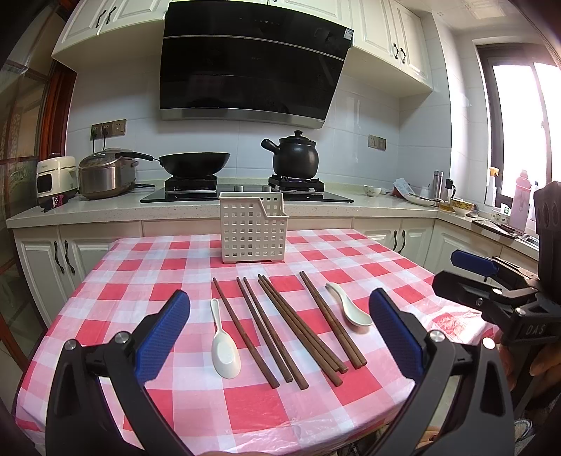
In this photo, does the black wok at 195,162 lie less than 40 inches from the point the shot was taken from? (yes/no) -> yes
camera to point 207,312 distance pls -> Around 11.8 inches.
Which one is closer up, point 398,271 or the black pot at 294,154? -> Should be point 398,271.
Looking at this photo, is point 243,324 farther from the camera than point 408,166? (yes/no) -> no
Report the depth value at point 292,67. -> Somewhere near 33.1 inches.
